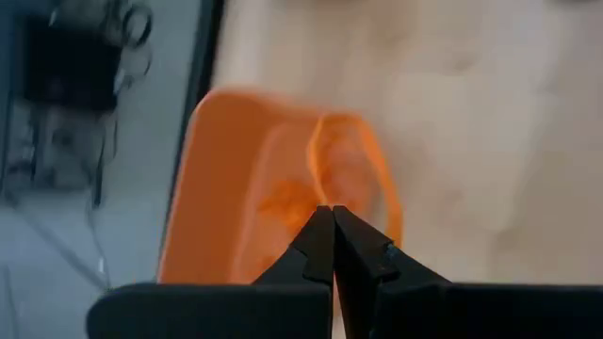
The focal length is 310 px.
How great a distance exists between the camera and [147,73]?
1879 mm

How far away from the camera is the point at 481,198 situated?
0.203 meters

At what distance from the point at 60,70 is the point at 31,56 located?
0.454ft

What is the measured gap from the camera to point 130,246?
200.4cm

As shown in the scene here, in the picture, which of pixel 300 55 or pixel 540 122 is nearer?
pixel 540 122

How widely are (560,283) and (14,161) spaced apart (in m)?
3.393

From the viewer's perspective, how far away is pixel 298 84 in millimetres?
281

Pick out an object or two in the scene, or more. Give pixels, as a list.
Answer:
- orange band (350, 175)

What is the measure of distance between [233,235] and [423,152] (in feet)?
0.637

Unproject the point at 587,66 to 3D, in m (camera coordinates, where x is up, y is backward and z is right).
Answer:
(0.062, -0.176, 0.165)

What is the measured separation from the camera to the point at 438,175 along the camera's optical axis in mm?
217

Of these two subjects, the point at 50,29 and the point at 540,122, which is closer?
the point at 540,122

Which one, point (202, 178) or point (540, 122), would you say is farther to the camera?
point (202, 178)

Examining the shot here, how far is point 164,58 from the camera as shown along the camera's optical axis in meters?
1.789

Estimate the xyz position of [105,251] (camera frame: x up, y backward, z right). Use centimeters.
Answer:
(-57.3, -218.3, -142.9)

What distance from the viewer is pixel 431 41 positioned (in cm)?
22.1

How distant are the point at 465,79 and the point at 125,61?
232.4cm

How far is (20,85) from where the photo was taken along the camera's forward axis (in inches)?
67.56
